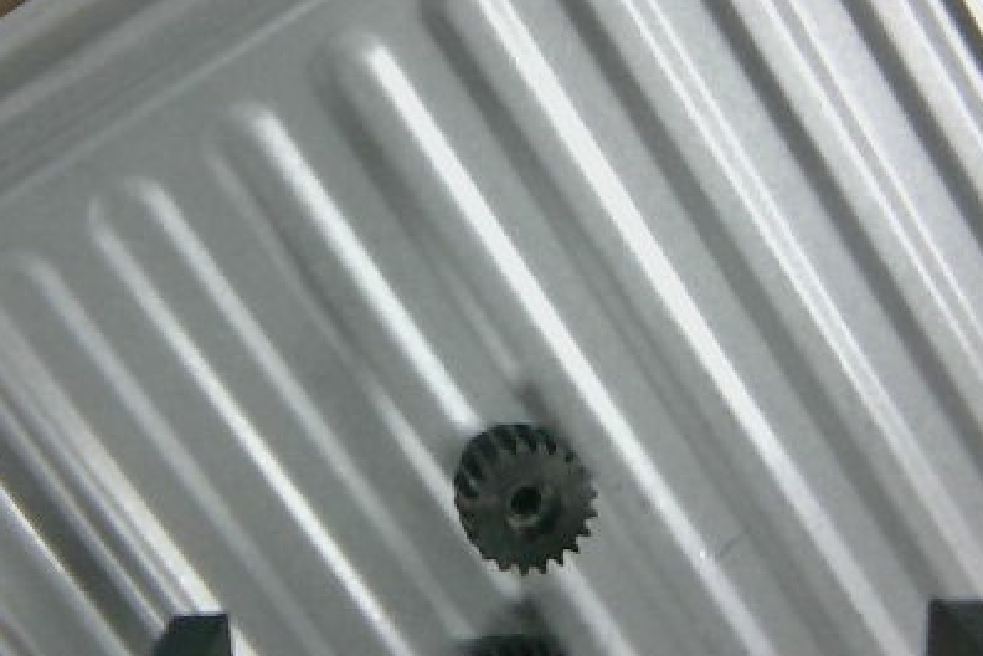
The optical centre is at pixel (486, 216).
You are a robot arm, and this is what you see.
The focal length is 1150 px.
What translation vector, in mm, points from the camera to the gear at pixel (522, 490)? Axes: x forward, y left, z up. (181, -6, -43)
